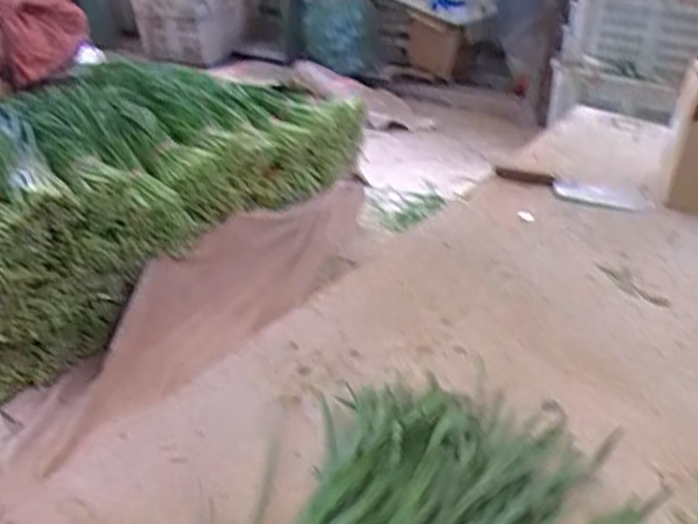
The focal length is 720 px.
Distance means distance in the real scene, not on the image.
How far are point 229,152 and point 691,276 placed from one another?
0.866m

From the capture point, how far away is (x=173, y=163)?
1349 millimetres

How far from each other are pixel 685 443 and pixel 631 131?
1.130 m

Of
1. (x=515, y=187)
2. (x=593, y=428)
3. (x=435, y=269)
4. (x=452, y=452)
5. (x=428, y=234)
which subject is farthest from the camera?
(x=515, y=187)

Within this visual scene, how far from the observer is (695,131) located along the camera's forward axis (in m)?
1.210

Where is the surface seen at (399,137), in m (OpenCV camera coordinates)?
(0.192, -0.480, 2.780)

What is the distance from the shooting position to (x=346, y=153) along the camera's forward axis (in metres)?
1.721

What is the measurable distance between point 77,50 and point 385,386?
5.550ft

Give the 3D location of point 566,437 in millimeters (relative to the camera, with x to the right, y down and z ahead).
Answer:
(211, 170, 702)

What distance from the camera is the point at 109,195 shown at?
1223 millimetres

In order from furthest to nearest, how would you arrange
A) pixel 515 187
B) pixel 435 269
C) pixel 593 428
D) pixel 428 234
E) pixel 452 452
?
1. pixel 515 187
2. pixel 428 234
3. pixel 435 269
4. pixel 593 428
5. pixel 452 452

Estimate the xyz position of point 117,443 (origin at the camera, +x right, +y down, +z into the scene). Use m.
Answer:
(-0.203, 0.159, 0.634)

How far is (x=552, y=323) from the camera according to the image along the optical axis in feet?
2.884

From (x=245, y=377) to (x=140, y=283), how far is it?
70.4 centimetres

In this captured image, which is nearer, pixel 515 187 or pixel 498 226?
pixel 498 226

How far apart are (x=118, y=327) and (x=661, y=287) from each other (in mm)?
927

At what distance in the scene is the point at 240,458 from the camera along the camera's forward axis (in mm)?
632

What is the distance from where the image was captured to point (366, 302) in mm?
865

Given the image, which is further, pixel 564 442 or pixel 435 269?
pixel 435 269

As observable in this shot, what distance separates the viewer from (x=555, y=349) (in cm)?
83.2

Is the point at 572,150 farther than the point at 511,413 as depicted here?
Yes

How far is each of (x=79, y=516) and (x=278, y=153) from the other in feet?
3.528

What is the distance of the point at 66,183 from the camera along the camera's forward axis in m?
1.166
